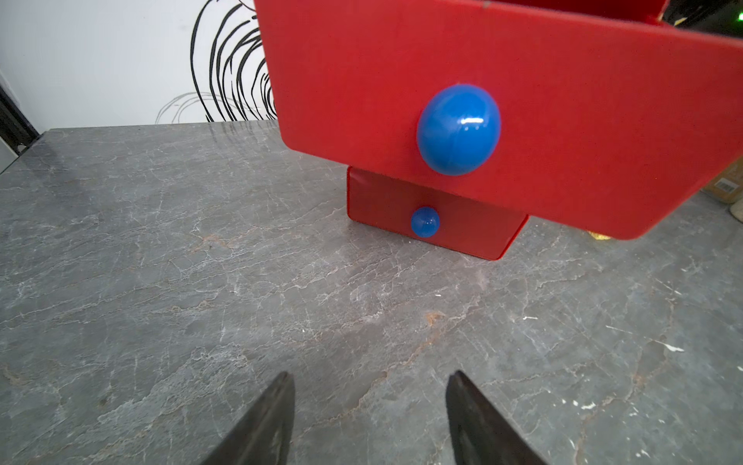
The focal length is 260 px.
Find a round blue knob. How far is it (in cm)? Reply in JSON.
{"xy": [460, 118], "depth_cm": 9.1}
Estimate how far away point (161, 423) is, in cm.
18.2
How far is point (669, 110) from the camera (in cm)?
8.9
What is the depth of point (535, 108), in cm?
10.0
